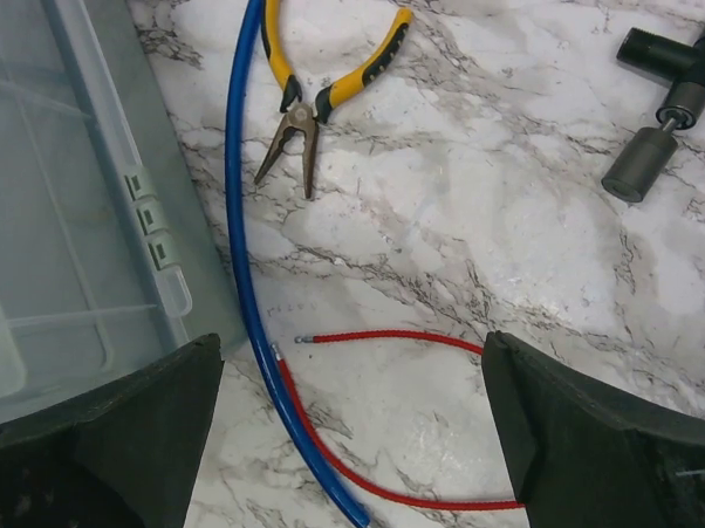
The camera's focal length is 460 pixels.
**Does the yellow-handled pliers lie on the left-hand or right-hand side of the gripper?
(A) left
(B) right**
(A) left

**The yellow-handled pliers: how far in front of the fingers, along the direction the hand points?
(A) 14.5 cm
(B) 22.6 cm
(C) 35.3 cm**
(B) 22.6 cm

